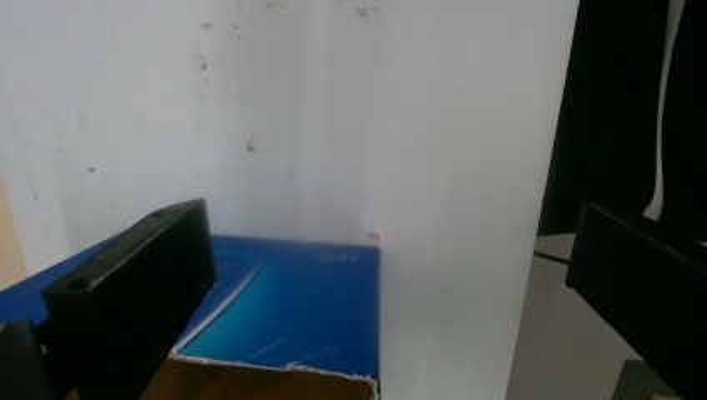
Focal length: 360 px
Which is at less depth: the surface at (647,115) or the carton located at (292,312)?
Answer:
The carton located at (292,312)
Depth reading at the surface at (637,125) (m)?
Answer:
0.364 meters
The surface at (511,292): less than 0.5 meters from camera?
Answer:
Yes
the surface at (184,117) or the surface at (37,247) nearer to camera
Answer:
The surface at (184,117)
I'm checking: the surface at (566,44) further than 0.2 meters from the camera?
Answer:
Yes
Find the distance between the surface at (227,120) and the camera. I need it in m.
Answer:
0.311 meters
